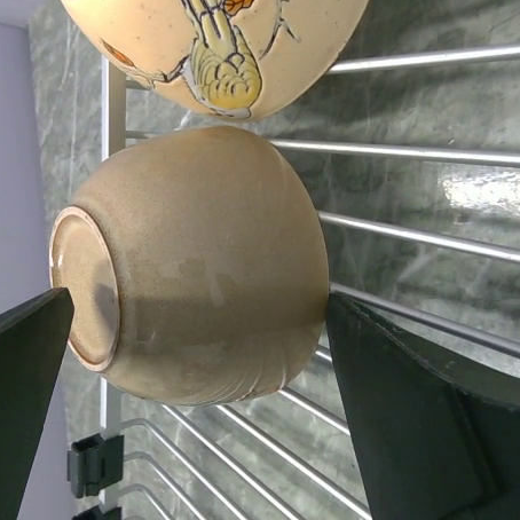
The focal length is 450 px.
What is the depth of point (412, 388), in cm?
8.3
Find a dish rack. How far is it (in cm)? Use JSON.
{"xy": [115, 135], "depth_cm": 21.3}
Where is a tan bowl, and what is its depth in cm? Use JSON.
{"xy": [188, 253], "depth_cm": 13.0}
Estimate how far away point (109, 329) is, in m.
0.140
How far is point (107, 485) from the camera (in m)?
0.253
